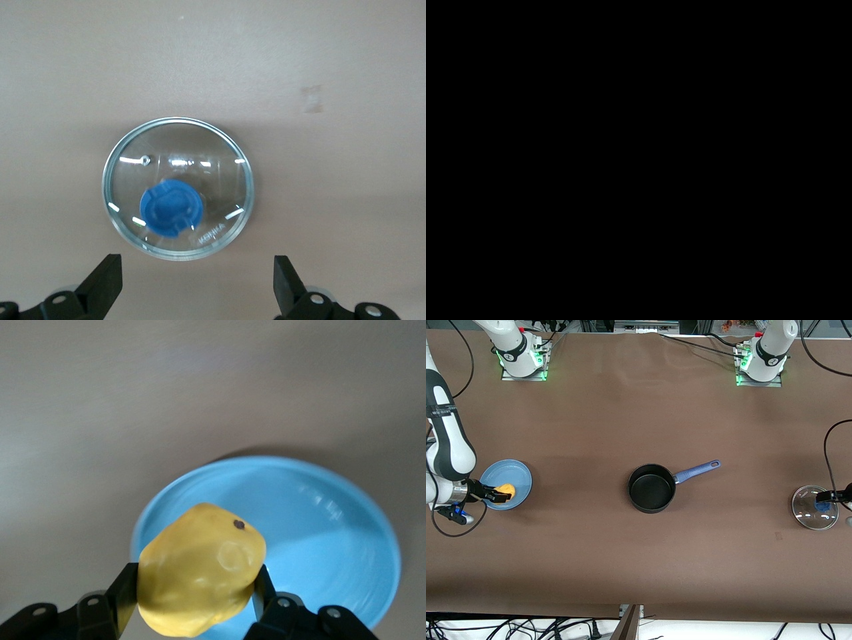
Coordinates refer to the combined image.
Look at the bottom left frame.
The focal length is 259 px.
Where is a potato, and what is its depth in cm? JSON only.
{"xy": [200, 576], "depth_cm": 12.4}
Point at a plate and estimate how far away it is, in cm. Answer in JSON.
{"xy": [319, 540], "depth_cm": 19.3}
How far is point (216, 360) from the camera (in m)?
0.16
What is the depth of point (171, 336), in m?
0.16
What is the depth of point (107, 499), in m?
0.22
